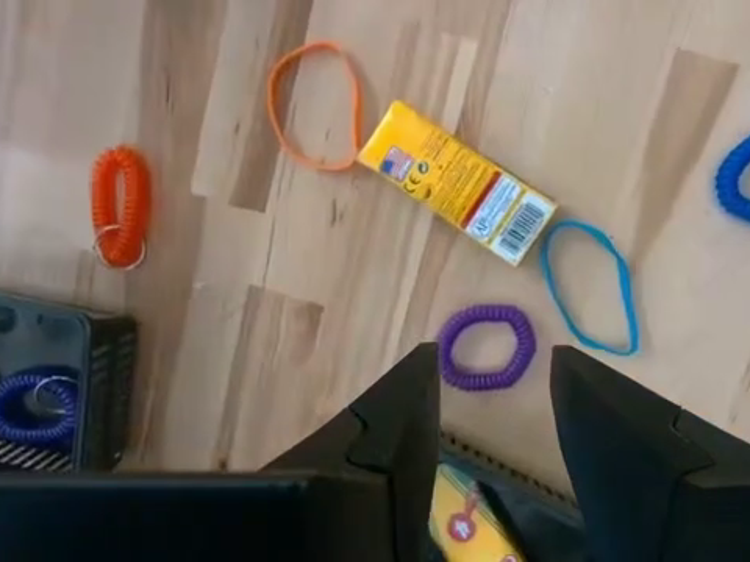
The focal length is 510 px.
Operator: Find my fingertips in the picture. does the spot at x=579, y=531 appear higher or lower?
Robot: Lower
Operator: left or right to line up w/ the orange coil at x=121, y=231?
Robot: Left
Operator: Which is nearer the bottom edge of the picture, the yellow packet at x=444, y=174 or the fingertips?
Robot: The fingertips
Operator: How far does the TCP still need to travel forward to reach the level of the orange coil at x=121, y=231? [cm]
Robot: 16.7 cm
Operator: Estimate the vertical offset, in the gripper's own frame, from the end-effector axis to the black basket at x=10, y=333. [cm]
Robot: Down: 7.0 cm
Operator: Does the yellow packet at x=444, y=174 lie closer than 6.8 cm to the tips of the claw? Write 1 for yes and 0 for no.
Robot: 0
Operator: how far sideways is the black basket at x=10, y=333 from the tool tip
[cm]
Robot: Left: 26.4 cm
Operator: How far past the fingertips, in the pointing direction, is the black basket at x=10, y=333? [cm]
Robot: 16.7 cm
